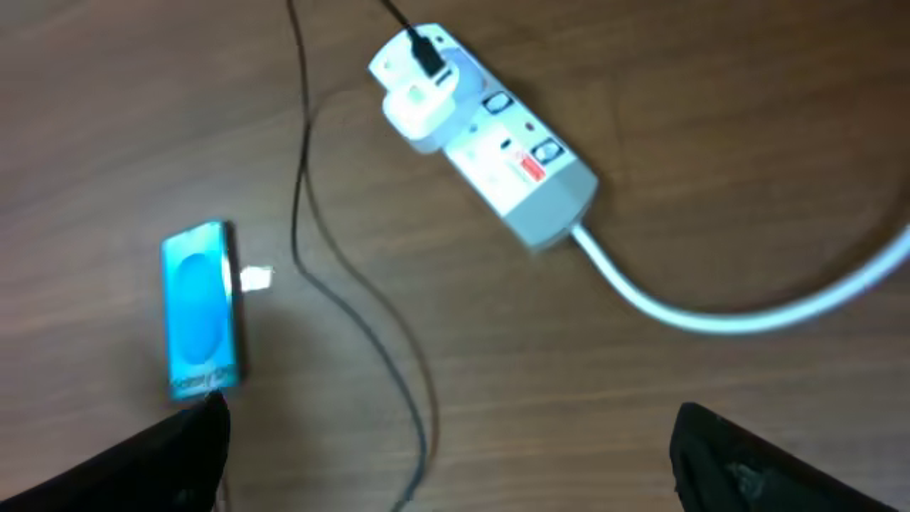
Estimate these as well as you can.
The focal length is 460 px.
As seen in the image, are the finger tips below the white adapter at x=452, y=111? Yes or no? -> Yes.
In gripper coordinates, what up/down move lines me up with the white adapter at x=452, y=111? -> Move the gripper 30 mm up.
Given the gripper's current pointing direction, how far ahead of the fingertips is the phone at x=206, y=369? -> Looks like 226 mm.
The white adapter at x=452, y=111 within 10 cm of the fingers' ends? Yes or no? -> No.
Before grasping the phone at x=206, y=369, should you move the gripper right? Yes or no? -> No.
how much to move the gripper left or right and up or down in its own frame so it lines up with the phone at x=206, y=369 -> It's 199 mm left and 167 mm down.
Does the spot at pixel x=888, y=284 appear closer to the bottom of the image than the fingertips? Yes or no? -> No.
